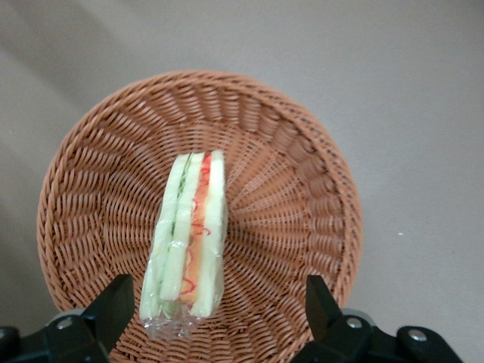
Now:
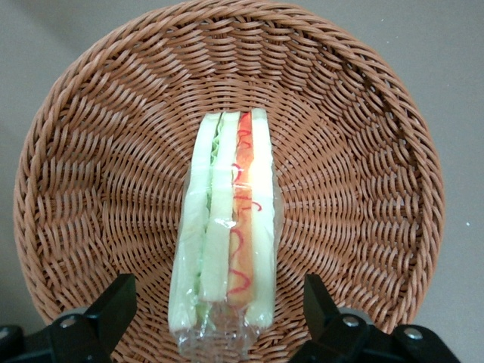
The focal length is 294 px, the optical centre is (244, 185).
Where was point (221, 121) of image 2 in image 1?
[188, 162]
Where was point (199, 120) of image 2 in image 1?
[174, 159]
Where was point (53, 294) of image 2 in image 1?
[67, 295]
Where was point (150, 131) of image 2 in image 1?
[138, 167]
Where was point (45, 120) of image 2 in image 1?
[57, 167]
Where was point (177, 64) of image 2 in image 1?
[155, 116]
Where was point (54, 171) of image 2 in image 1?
[65, 203]
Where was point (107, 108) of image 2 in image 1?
[103, 152]
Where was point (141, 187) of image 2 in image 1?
[132, 211]
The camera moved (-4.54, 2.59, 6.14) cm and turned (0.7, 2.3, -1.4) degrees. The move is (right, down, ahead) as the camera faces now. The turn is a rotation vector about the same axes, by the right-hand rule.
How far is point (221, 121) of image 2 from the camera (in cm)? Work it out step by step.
Match in image 1: (188, 162)
Lens distortion: small
Corrected for the turn = (188, 162) rotated by (-0.7, -2.3, 1.4) degrees = (176, 164)
Shift in x = 176 - 221 = -45 px
Pixels from centre = 176 - 244 = -68 px
Depth = (focal length * move right - pixels from centre * move ahead) / shift = (294 * (-4.54) - (-68) * 6.14) / (-45) = (-1334.76 - (-417.52)) / (-45) = -917.24 / (-45) = 20.4 cm
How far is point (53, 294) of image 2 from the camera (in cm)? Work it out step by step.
Match in image 1: (67, 295)
Lens distortion: small
Corrected for the turn = (67, 295) rotated by (-0.7, -2.3, 1.4) degrees = (47, 297)
Shift in x = 47 - 53 = -6 px, too small to triangulate
Depth by eye ~ 20.5 cm
